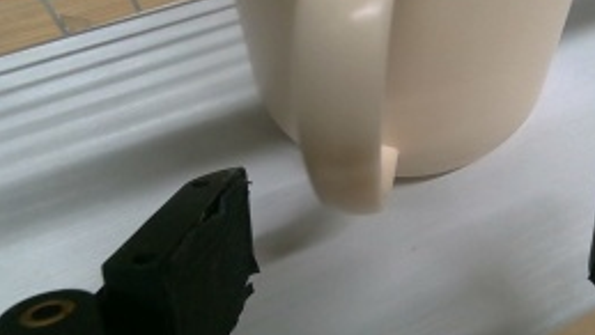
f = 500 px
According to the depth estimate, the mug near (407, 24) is 0.091 metres from the camera.
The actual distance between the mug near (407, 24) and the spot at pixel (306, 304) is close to 0.070 metres.
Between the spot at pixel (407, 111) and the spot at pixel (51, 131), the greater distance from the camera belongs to the spot at pixel (51, 131).
